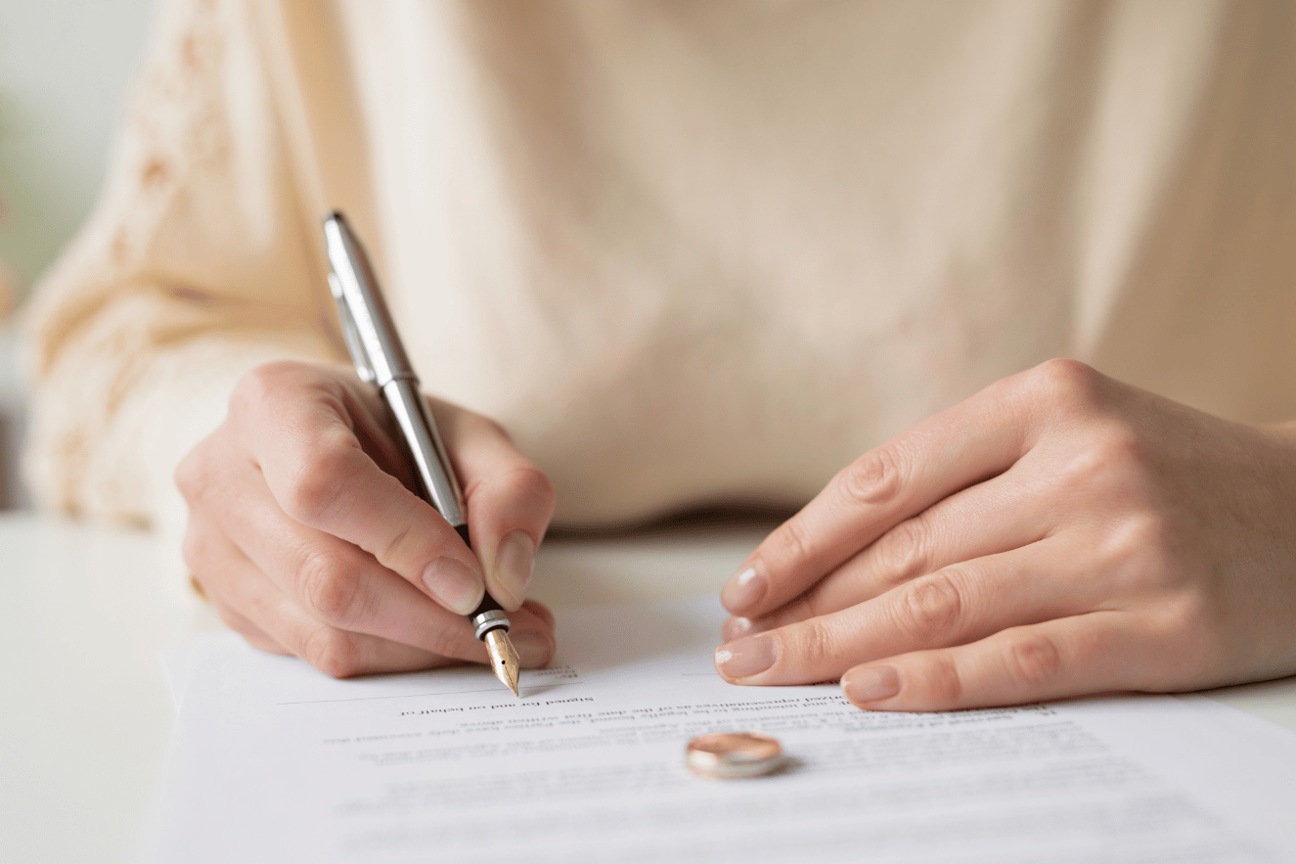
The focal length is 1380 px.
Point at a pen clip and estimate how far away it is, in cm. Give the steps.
Pixel: (351, 333)
Opposite edges: (330, 270), (370, 383)
Span in the image = sqrt((370 - 330)^2 + (383 - 270)^2) = 120 px
Physical span: about 3.1 cm
Depth = focal length * physical span / span in the image = 1380 * 3.1 / 120 = 35.6 cm
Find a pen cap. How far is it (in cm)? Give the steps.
Pixel: (364, 302)
Opposite edges: (330, 214), (394, 378)
Span in the image = sqrt((394 - 330)^2 + (378 - 214)^2) = 176 px
Physical span: about 4.4 cm
Depth = focal length * physical span / span in the image = 1380 * 4.4 / 176 = 34.5 cm
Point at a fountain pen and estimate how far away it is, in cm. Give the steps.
Pixel: (406, 410)
Opposite edges: (328, 215), (514, 694)
Span in the image = sqrt((514 - 328)^2 + (694 - 215)^2) = 514 px
Physical span: about 12.5 cm
Depth = focal length * physical span / span in the image = 1380 * 12.5 / 514 = 33.6 cm
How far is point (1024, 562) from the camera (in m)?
0.294
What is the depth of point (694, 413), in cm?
42.9
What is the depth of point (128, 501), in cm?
47.5
